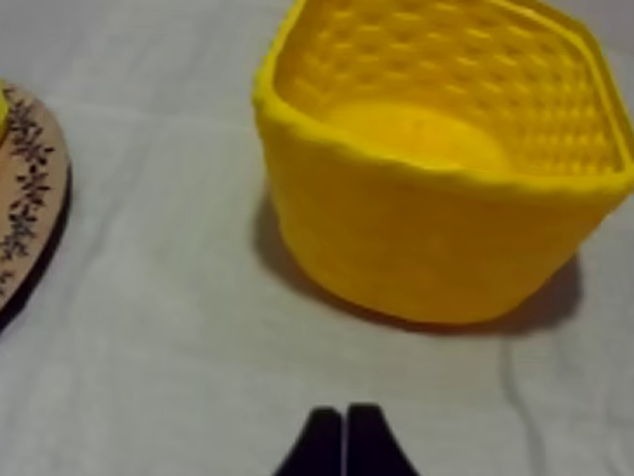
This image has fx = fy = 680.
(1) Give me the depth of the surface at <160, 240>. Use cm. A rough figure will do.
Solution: 35 cm
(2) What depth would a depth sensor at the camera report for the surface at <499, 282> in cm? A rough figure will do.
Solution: 30 cm
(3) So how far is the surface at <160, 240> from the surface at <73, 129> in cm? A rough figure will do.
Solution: 12 cm
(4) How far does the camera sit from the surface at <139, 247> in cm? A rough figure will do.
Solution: 35 cm
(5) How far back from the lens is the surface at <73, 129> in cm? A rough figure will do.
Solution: 42 cm
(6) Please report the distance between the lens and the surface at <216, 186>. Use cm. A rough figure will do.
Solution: 39 cm
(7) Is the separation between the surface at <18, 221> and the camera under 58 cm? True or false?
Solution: true
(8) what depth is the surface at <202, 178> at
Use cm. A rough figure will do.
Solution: 40 cm
